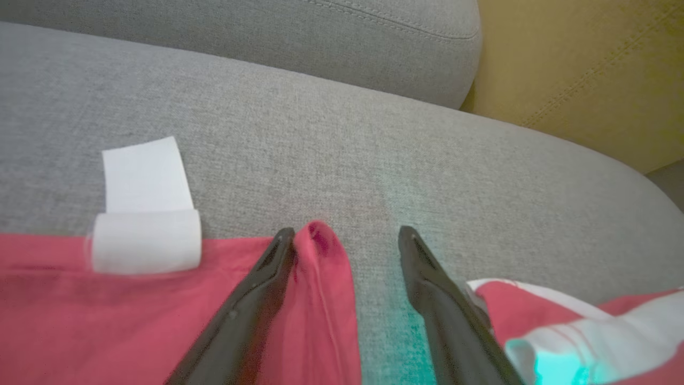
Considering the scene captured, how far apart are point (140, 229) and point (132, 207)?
0.59 inches

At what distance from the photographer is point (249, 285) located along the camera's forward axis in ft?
0.252

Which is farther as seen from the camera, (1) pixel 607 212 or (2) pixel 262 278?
(1) pixel 607 212

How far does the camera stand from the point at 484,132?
0.186m

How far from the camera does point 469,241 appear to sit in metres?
0.124

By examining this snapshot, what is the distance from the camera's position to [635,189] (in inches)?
8.80

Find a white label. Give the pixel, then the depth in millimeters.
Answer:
(145, 214), 87 millimeters

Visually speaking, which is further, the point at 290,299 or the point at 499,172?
the point at 499,172

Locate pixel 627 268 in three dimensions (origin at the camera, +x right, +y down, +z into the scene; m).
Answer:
(0.169, 0.032, 0.149)

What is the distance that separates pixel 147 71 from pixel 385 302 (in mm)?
154

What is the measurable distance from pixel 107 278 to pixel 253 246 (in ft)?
0.137

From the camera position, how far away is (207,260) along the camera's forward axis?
3.45 inches

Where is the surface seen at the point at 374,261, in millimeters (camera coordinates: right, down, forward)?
(13, 19, 106)

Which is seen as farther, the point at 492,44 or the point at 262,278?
the point at 492,44

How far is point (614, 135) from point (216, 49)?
0.451 metres

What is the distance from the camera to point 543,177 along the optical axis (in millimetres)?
174

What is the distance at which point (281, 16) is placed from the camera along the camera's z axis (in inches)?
9.54

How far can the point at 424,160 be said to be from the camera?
0.145m
